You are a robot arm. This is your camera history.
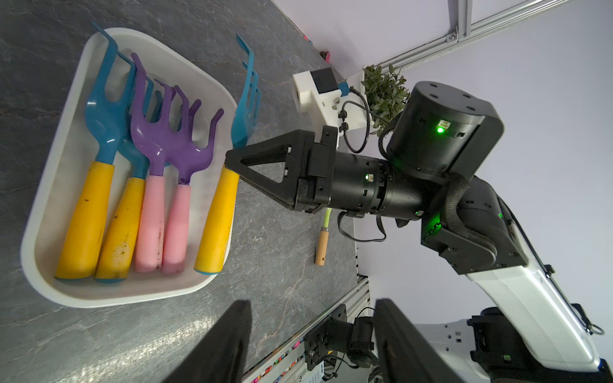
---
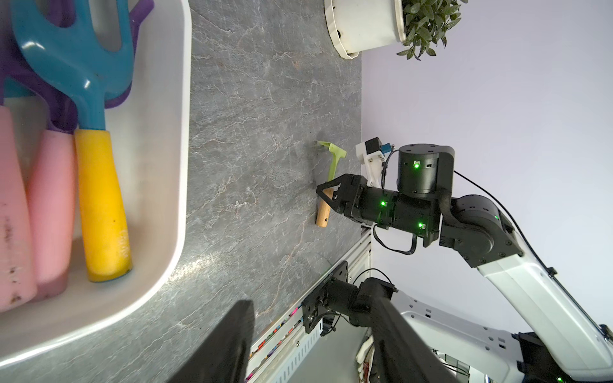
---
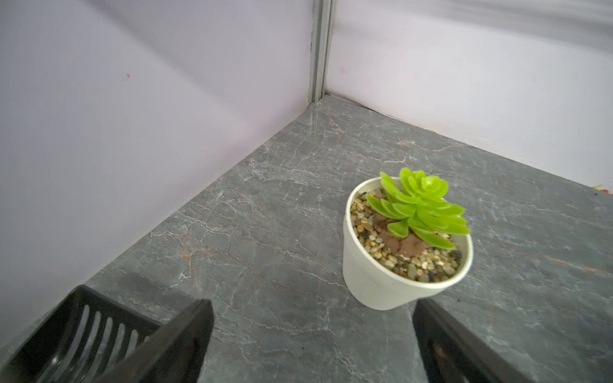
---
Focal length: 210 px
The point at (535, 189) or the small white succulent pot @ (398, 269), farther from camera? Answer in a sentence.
The point at (535, 189) is farther.

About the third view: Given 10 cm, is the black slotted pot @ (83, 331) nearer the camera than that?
No.

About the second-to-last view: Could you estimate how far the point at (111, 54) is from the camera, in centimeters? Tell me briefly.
Somewhere near 15.4 cm.

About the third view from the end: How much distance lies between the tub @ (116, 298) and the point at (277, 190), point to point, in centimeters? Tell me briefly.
Just about 16.1 cm.

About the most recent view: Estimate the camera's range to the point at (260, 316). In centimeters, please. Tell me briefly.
Approximately 19.4 cm.

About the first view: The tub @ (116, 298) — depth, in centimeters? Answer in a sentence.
The tub @ (116, 298) sits about 18.1 cm away.

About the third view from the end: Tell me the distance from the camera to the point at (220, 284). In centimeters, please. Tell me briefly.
32.3 cm from the camera.

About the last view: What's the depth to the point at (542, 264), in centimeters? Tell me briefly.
Approximately 24.9 cm.

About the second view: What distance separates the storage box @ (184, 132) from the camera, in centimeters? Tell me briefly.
16.5 cm from the camera.

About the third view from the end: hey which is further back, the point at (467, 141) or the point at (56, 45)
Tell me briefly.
The point at (56, 45), by depth.

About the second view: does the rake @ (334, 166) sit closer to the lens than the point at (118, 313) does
No.

